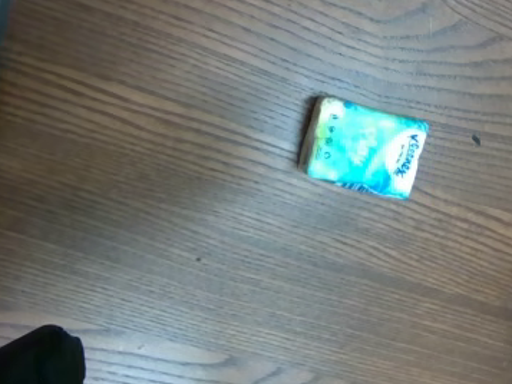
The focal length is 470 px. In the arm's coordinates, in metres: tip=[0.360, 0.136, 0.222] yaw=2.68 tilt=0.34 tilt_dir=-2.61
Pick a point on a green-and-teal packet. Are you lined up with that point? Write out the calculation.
Green-and-teal packet: pixel (362, 144)
Spot straight below the gripper: (232, 183)
Error right in the picture ≈ 0.080 m
Error up in the picture ≈ 0.028 m
Picture right, in the arm's axes = (cos(yaw), sin(yaw)) = (cos(2.68), sin(2.68)) = (-0.895, 0.445)
Picture up, in the arm's axes = (-sin(yaw), cos(yaw)) = (-0.445, -0.895)
Move = error right × picture right + error up × picture up = 0.080 × (-0.895, 0.445) + 0.028 × (-0.445, -0.895) = (-0.084, 0.011) m
New position = tip + move = (0.360, 0.136) + (-0.084, 0.011) = (0.276, 0.147) m
Distance to move = √((-0.084)² + 0.011²) = 0.085 m
Lined up (within 0.02 m)? 0.085 ≥ 0.02, so no
